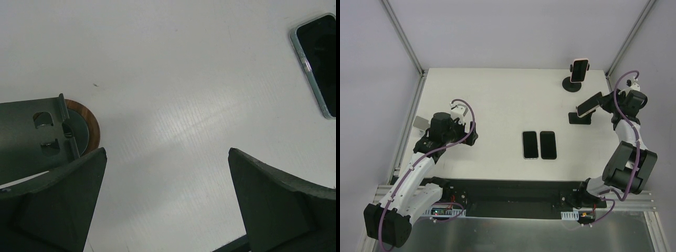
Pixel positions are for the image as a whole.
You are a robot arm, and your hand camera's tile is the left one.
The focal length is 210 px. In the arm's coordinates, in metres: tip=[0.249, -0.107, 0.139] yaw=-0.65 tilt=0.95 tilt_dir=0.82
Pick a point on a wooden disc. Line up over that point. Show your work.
Wooden disc: at (93, 127)
Spot straight below the gripper: (155, 147)
Offset right in the image ≈ -0.080 m
Offset up in the image ≈ 0.026 m
Image right, in the arm's axes = (cos(yaw), sin(yaw)) = (cos(-0.65), sin(-0.65)) = (0.796, -0.605)
Image up, in the arm's axes = (-sin(yaw), cos(yaw)) = (0.605, 0.796)
Move = offset right × image right + offset up × image up = -0.080 × (0.796, -0.605) + 0.026 × (0.605, 0.796) = (-0.048, 0.069) m
Target = tip + move = (0.249, -0.107) + (-0.048, 0.069) = (0.201, -0.038) m
Length of the move = √((-0.048)² + 0.069²) = 0.084 m
Lined up already (within 0.02 m)? 0.084 ≥ 0.02, so no
